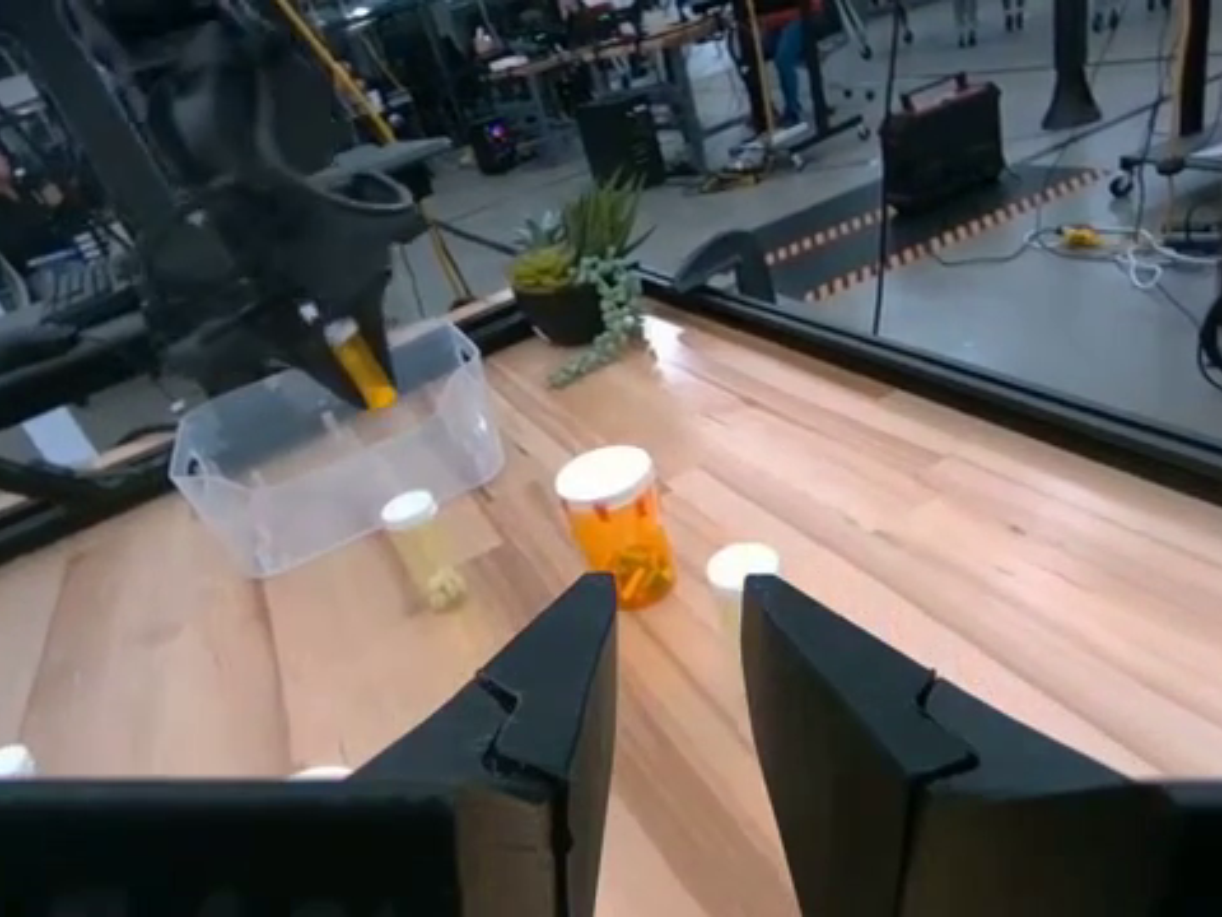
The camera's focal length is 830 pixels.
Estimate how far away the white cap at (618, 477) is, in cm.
40.2
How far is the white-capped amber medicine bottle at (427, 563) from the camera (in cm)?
45.4
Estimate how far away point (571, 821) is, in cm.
6.4
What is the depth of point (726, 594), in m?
0.301
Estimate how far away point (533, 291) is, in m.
0.698
